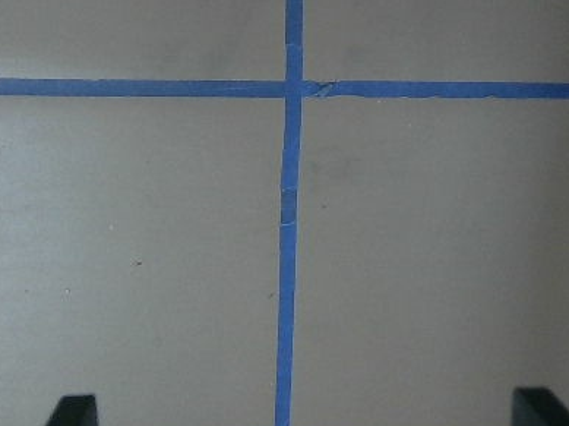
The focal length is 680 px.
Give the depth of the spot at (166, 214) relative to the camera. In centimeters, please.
43.3cm or so.
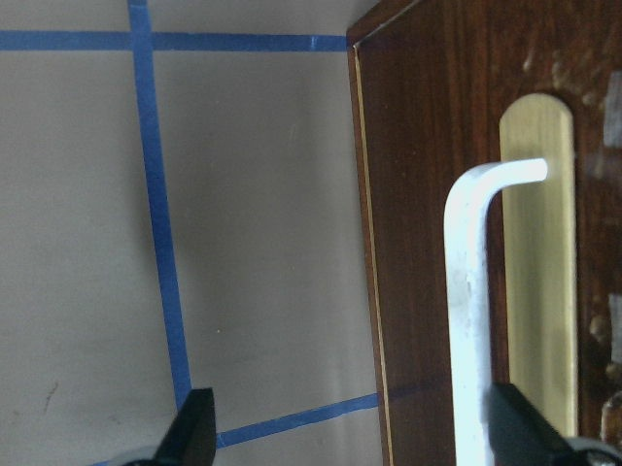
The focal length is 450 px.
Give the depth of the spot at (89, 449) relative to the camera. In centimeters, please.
25.6cm or so.
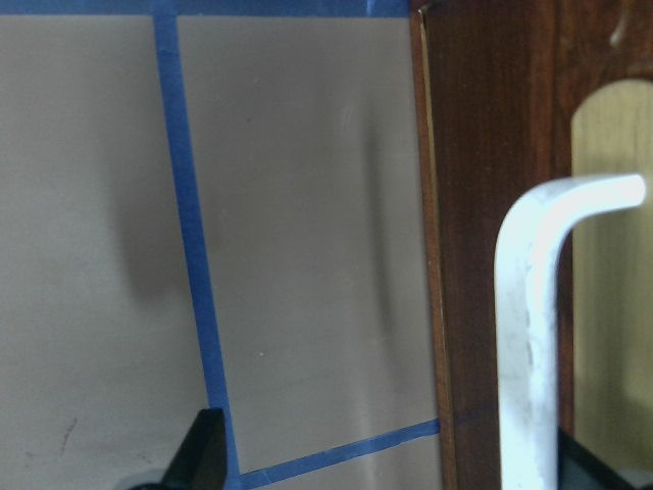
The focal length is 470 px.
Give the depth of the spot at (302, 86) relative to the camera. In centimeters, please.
23.3cm or so.
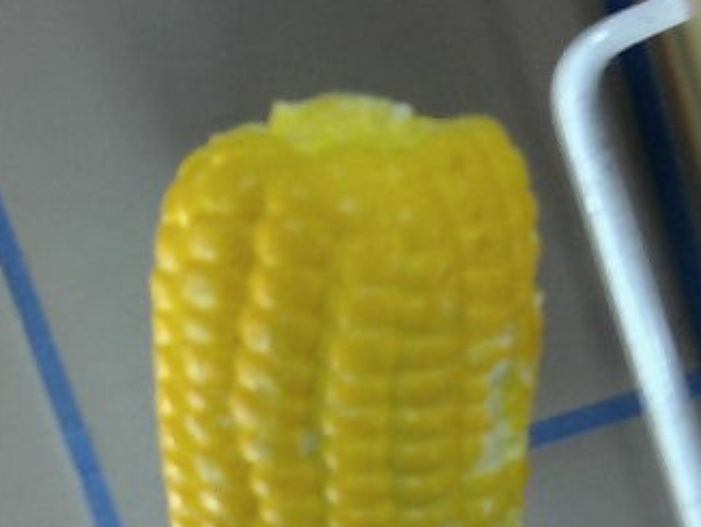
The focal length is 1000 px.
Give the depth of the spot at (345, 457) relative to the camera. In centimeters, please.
12.1cm or so.
